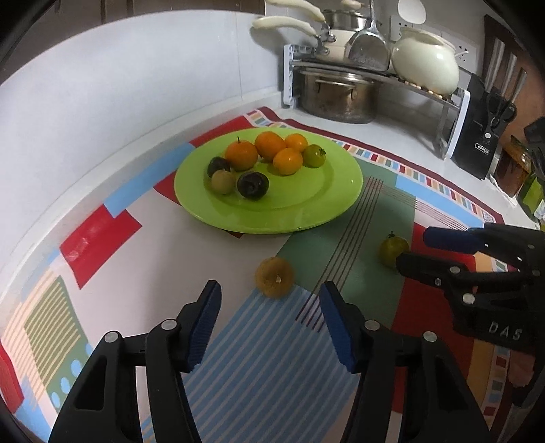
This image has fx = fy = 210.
The camera sees the patterned mat @ [102, 238] at a depth of 18.6 centimetres.
In this image, the depth of the white desk @ [392, 133] is roughly 37.9 centimetres.
Of the rough yellow-brown fruit @ [275, 277] and the lime-green plate @ [273, 211], the one in front from the camera's view is the rough yellow-brown fruit.
The estimated distance from the rough yellow-brown fruit @ [275, 277] to the white desk @ [392, 133] is 44.4 centimetres.
The camera is separated from pixel [160, 379] by 4.5 centimetres.
